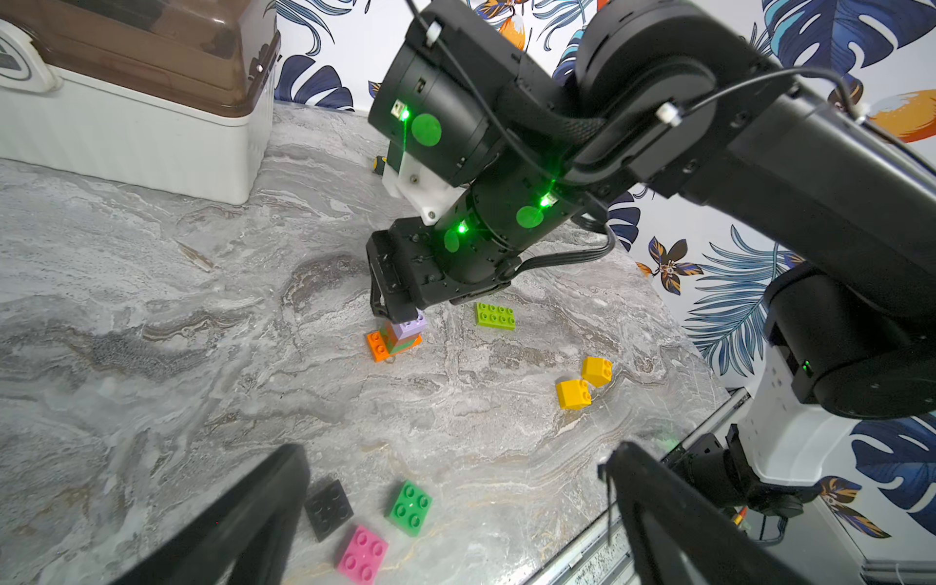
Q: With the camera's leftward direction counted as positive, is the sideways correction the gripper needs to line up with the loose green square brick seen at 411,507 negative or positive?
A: Positive
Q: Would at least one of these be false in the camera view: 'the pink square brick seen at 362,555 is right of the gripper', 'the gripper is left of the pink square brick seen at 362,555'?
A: Yes
